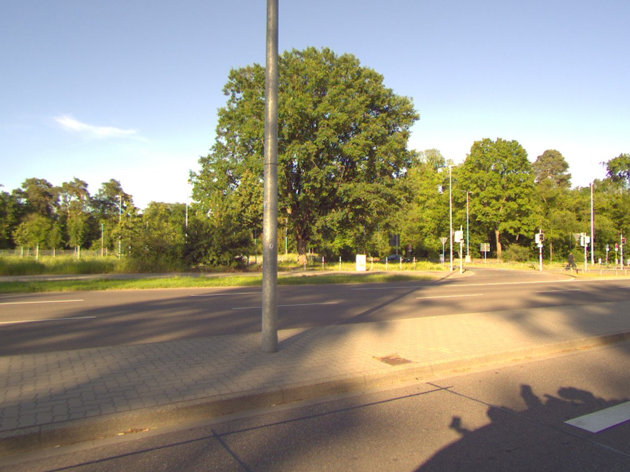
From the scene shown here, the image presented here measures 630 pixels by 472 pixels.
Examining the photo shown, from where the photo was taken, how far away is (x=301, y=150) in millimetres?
36704

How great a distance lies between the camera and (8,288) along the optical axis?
13.8m

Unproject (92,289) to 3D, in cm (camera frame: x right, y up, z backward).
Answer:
(-724, -168, -1419)

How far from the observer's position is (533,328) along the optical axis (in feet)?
24.4

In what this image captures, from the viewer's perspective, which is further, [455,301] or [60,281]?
[60,281]

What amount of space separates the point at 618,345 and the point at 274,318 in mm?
5705

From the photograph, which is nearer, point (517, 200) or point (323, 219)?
point (323, 219)

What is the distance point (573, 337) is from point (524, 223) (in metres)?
75.9

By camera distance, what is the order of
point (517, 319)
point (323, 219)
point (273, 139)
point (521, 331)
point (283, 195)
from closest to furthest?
point (273, 139), point (521, 331), point (517, 319), point (283, 195), point (323, 219)

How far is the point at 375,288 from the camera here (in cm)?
1527

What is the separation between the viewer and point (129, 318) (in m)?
8.21

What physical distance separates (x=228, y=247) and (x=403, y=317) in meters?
20.4

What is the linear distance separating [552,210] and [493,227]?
9822 millimetres

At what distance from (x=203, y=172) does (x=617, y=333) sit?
3525 cm

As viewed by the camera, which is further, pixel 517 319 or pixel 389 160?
pixel 389 160

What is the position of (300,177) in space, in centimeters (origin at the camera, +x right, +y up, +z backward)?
(-137, 517, -4100)

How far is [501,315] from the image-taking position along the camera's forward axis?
870cm

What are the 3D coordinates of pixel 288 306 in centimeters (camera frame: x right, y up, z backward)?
(-63, -159, -1034)

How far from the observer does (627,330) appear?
7.97m

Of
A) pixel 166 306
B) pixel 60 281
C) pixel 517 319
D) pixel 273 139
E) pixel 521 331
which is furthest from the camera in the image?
pixel 60 281

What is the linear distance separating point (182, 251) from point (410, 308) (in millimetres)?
18875

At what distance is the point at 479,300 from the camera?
39.8 ft

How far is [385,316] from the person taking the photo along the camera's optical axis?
8321 millimetres
